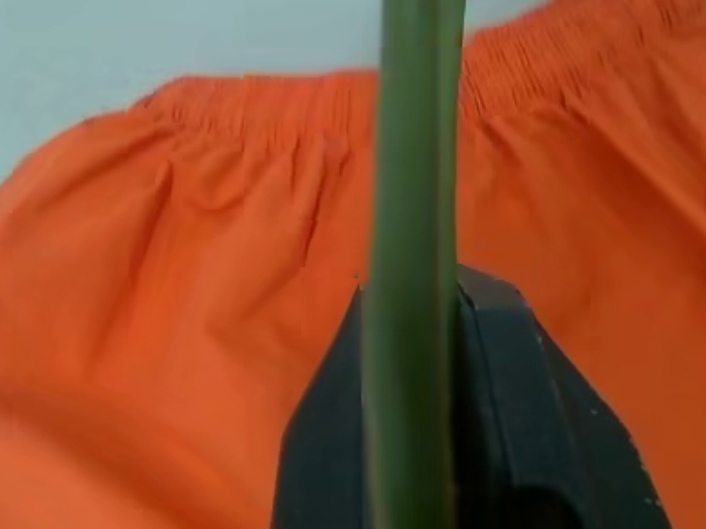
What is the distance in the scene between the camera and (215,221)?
9.66 inches

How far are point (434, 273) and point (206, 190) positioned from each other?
0.195 m

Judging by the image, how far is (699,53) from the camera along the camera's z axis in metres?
0.239

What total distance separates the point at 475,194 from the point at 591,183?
0.124 feet

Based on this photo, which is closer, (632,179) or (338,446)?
(338,446)

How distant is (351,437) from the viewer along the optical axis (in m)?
0.066

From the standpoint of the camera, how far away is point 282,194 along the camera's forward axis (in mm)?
249

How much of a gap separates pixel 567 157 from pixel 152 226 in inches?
5.64

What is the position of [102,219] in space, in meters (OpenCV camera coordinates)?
(-0.084, -0.015, 0.239)

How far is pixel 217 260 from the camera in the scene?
23.4 centimetres

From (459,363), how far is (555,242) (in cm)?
16.9

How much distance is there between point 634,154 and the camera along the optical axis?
0.744 feet

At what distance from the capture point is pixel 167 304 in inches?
9.03

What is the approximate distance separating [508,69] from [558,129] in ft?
0.108

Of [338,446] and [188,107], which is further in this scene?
[188,107]

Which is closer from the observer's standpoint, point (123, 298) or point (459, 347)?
point (459, 347)

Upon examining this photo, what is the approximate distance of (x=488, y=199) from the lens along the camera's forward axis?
240mm

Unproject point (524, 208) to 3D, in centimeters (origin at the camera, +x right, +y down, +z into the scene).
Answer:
(5.7, -1.9, 23.6)

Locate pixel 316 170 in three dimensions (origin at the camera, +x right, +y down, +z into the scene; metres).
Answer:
(-0.013, -0.034, 0.253)

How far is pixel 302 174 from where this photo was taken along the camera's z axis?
0.255 m

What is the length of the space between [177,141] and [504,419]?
0.227 m
